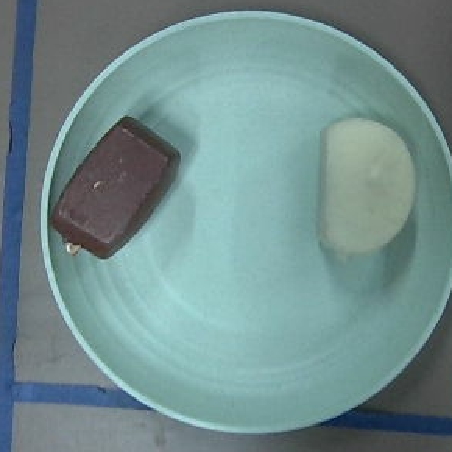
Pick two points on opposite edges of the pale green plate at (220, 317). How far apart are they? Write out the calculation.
True span ≈ 20.0 cm
Edges: (250, 13), (250, 432)
Apparent span = 432 − 13 = 419 px
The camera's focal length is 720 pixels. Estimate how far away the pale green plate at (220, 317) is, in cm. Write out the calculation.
Distance from the camera = focal length × true span / apparent span = 720 × 20.0 / 419 = 34.4 cm
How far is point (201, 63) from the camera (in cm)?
35.4
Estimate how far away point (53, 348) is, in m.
0.372
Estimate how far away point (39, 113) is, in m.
0.364
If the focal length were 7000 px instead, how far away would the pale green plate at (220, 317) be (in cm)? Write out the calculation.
Distance from the camera = focal length × true span / apparent span = 7000 × 20.0 / 419 = 334.1 cm
